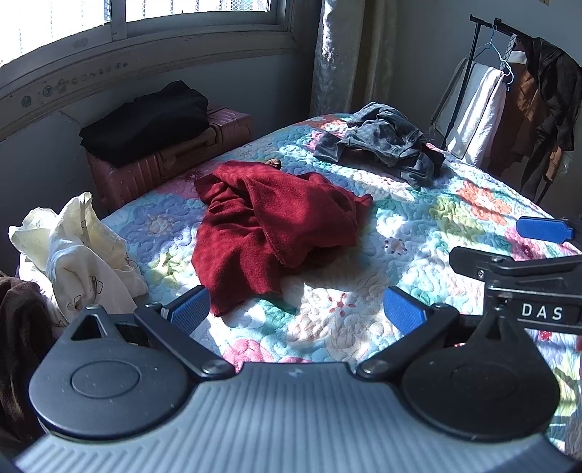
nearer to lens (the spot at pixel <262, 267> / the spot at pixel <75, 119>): The spot at pixel <262, 267>.
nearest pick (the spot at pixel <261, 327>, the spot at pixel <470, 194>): The spot at pixel <261, 327>.
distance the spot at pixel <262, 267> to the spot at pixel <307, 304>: 8.0 centimetres.
